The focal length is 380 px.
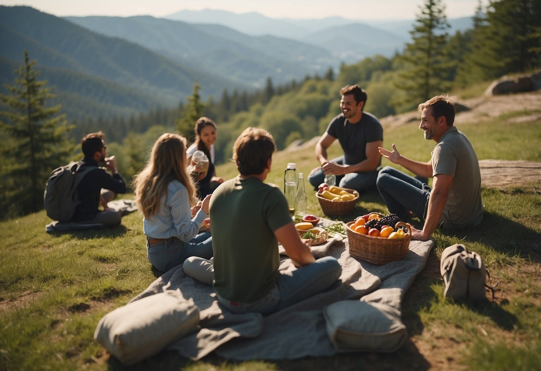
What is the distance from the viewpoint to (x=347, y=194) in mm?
7164

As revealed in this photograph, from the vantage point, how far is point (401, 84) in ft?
113

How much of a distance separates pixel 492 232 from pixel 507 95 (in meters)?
19.0

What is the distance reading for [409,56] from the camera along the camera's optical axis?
110 feet

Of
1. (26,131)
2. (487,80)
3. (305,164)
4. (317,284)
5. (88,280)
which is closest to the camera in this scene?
(317,284)

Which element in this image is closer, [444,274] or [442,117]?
[444,274]

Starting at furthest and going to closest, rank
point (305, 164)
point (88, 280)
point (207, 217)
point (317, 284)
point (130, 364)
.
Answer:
point (305, 164)
point (207, 217)
point (88, 280)
point (317, 284)
point (130, 364)

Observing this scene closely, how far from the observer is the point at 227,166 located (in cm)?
2562

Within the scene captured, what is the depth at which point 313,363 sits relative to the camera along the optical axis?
11.1 feet

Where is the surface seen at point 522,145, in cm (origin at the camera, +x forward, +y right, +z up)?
(1101, 732, 116)

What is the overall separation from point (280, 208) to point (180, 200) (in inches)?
69.3

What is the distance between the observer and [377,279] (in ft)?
14.9

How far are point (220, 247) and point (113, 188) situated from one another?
14.7 feet

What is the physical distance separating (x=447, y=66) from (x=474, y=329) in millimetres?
33242

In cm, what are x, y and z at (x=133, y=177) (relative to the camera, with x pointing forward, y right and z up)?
(594, -215, 12)

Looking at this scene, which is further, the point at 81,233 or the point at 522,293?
the point at 81,233

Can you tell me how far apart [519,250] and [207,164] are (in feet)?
16.1

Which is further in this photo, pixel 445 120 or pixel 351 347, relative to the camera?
pixel 445 120

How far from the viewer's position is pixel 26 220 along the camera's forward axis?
1155cm

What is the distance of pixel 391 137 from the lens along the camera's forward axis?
1862 cm

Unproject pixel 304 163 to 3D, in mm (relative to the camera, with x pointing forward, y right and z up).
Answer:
(15961, 1449, 913)

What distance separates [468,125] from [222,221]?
628 inches

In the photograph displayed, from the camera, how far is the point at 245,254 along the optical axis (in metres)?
3.70
